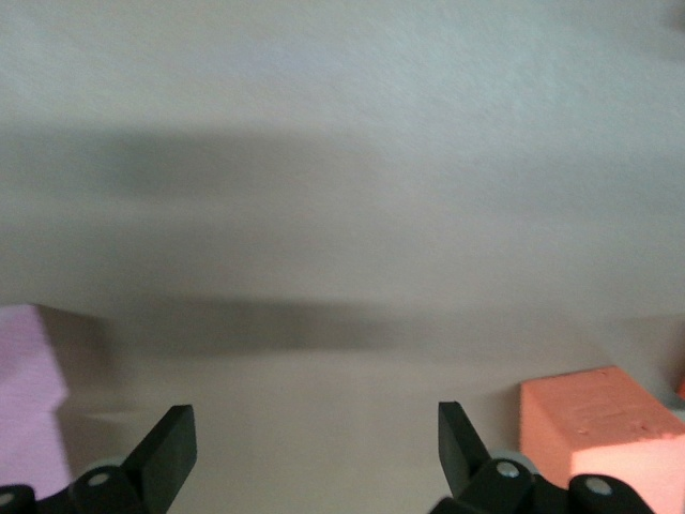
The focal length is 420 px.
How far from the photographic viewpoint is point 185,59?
191 millimetres

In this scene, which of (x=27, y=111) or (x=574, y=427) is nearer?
(x=27, y=111)

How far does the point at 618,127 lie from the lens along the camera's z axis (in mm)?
212

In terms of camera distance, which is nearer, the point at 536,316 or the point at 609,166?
the point at 609,166

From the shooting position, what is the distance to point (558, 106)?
20.7 centimetres

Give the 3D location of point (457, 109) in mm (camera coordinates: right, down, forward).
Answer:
(56, -74, 205)

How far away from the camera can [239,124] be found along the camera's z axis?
20.1 centimetres

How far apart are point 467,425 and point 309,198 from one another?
0.434ft

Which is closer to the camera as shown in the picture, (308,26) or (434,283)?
(308,26)

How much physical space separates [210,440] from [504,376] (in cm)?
18.9

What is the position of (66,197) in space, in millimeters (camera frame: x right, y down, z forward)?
(-140, -31, 206)

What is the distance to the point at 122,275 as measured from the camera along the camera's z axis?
0.221 meters

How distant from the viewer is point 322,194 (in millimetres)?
214

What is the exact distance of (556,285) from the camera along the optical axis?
0.785 ft

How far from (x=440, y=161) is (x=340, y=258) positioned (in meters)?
0.073

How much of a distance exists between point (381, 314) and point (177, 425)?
5.16 inches

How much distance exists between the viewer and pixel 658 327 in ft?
0.831
